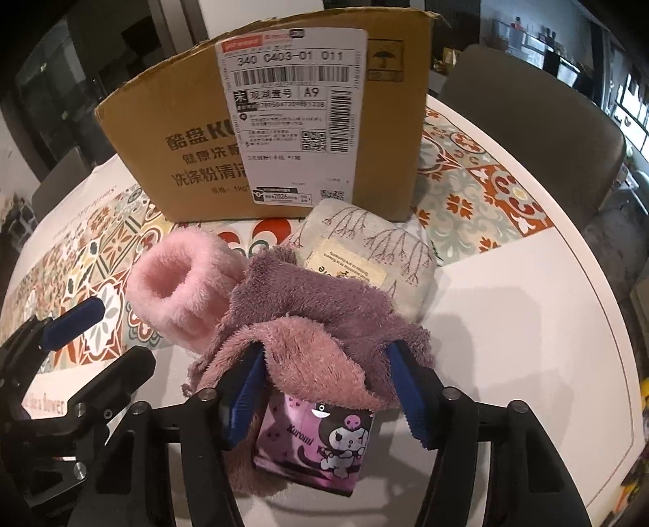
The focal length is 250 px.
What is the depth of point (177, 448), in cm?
11.6
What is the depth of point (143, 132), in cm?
11.5
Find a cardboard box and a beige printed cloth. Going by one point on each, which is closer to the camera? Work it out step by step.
Cardboard box: pixel (152, 119), depth ≈ 10.7 cm
Beige printed cloth: pixel (341, 238), depth ≈ 15.4 cm
Comparison: 10.7 < 15.4
Closer: cardboard box
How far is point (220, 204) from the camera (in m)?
0.184
